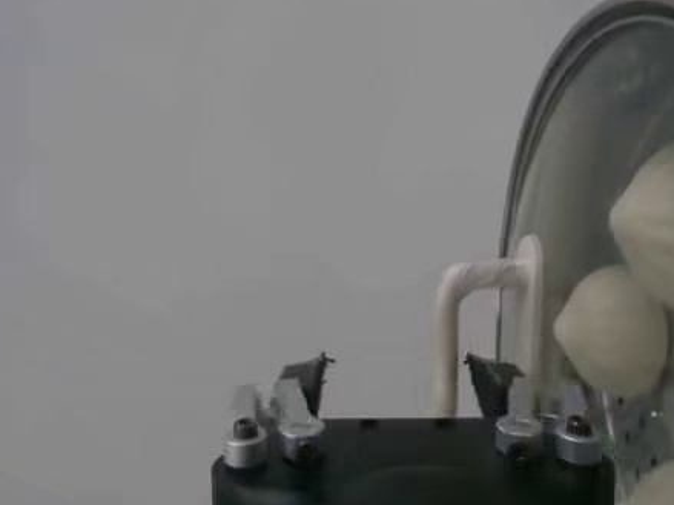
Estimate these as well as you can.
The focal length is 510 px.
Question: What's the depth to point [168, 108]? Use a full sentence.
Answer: Point [168, 108] appears at a camera distance of 54.0 cm.

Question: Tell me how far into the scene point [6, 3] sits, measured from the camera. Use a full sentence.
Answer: The camera is separated from point [6, 3] by 54.4 cm.

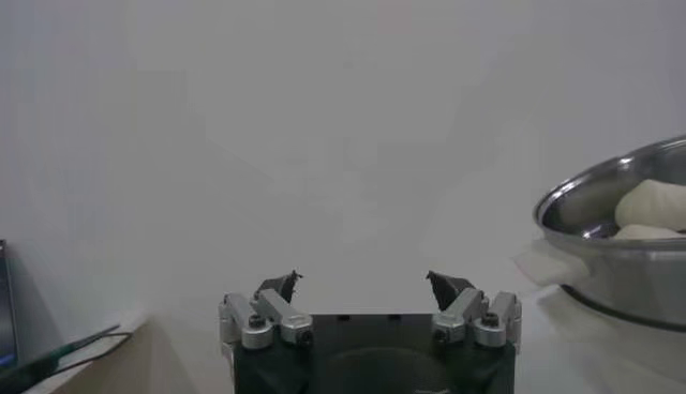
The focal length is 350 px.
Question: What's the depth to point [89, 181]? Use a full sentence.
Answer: Point [89, 181] appears at a camera distance of 66.1 cm.

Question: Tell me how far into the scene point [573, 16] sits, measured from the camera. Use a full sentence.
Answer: The camera is separated from point [573, 16] by 58.1 cm.

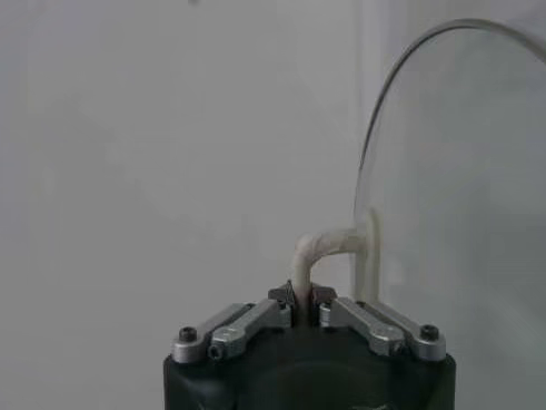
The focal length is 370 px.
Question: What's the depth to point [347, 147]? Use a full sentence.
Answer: Point [347, 147] appears at a camera distance of 54.9 cm.

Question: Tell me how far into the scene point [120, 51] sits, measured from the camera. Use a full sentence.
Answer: The camera is separated from point [120, 51] by 52.2 cm.

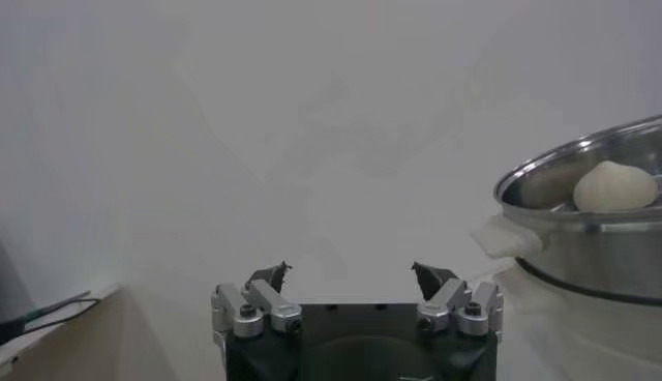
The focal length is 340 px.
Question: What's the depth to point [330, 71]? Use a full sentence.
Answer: Point [330, 71] appears at a camera distance of 60.5 cm.

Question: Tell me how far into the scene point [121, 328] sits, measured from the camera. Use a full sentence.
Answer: The camera is separated from point [121, 328] by 69.7 cm.

